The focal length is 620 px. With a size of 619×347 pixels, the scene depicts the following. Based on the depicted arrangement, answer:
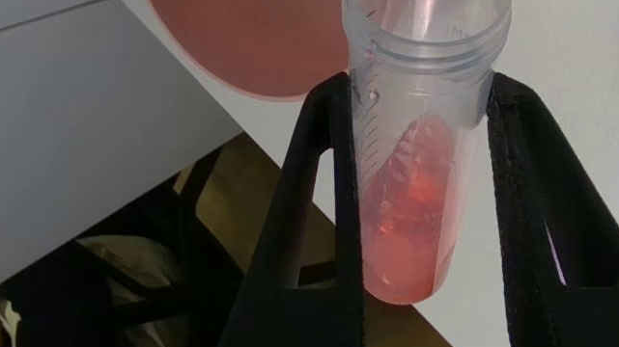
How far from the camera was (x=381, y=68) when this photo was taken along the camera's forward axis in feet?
0.368

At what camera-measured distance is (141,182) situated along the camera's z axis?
84.2 cm

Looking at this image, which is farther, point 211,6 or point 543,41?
point 211,6

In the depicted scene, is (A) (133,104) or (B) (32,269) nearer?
(A) (133,104)

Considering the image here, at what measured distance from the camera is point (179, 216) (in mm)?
1125

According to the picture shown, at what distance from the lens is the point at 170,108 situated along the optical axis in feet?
2.371

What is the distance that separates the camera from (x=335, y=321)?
0.257 ft

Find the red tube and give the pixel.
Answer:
[407, 208]

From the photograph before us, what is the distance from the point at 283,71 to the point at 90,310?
742 mm

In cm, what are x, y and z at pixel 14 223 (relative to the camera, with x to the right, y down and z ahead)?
(-28.9, 4.7, 65.3)

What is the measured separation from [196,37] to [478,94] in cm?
21.8

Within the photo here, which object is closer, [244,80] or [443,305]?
[244,80]

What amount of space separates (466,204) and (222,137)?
65.6cm

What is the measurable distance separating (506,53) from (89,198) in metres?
0.577

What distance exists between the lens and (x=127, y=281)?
3.226 feet

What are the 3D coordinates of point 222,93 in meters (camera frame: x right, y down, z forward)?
(-0.059, -0.056, 0.437)

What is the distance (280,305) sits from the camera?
3.19 inches

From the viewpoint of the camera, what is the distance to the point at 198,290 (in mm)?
1059
